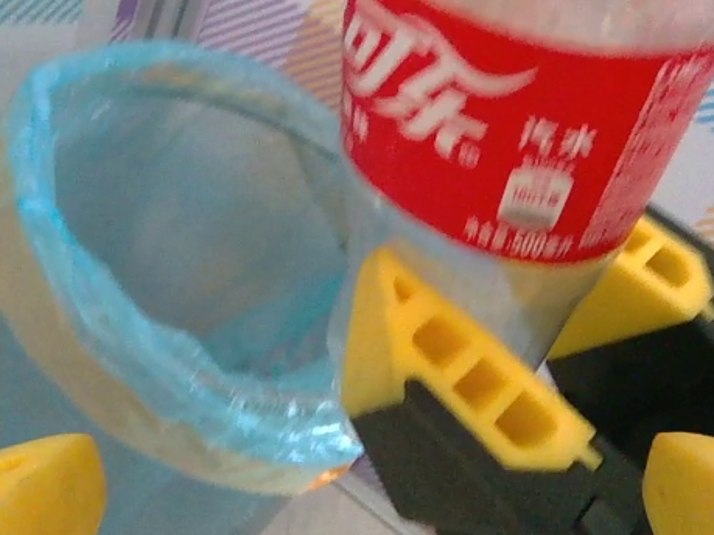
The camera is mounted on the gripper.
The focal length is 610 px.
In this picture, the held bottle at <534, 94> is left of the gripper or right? right
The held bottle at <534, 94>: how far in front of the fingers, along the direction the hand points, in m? 0.020
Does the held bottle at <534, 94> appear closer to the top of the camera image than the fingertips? yes
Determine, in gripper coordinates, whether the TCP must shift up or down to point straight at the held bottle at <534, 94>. up
